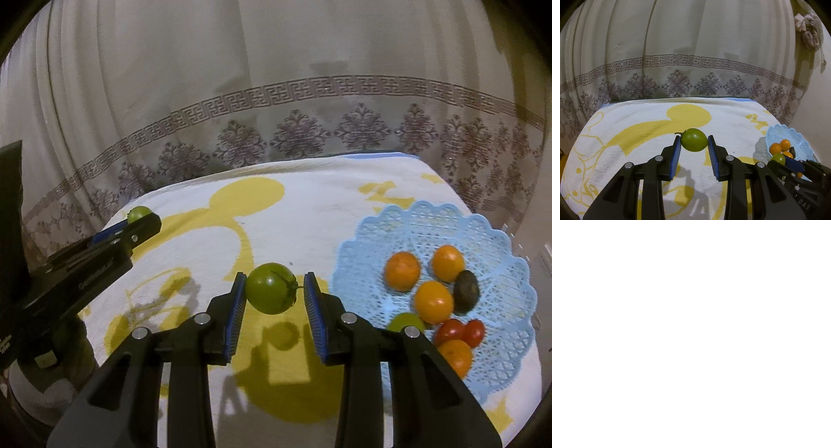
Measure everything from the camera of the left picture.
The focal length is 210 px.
1. hey which is further back, pixel (197, 129) or pixel (123, 189)
pixel (123, 189)
2. Who's closer to the camera, pixel (373, 218) or pixel (317, 99)?
pixel (373, 218)
3. How far does pixel (327, 78) lie from the point of view of this shot?
~378 mm
4. How much distance separates the camera from pixel (154, 142)?
~491 mm
5. I'm wondering how far pixel (154, 142) is from pixel (317, 99).
~442 mm
